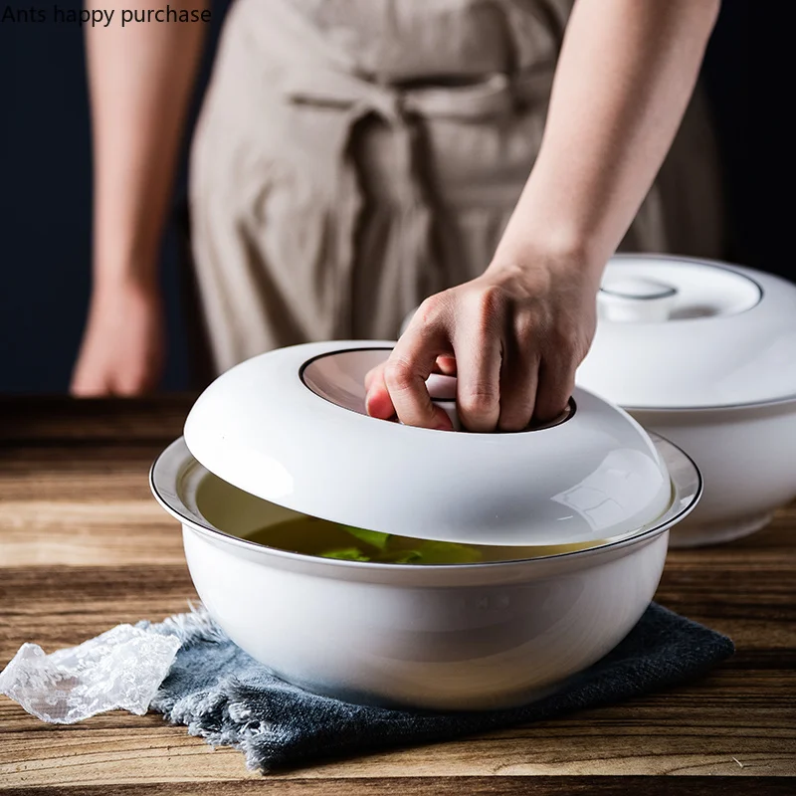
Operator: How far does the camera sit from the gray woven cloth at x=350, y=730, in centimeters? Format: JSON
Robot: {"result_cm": 70.2}
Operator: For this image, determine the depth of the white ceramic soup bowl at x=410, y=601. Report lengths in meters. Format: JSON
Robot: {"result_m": 0.668}
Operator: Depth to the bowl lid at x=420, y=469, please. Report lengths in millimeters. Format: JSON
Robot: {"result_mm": 674}
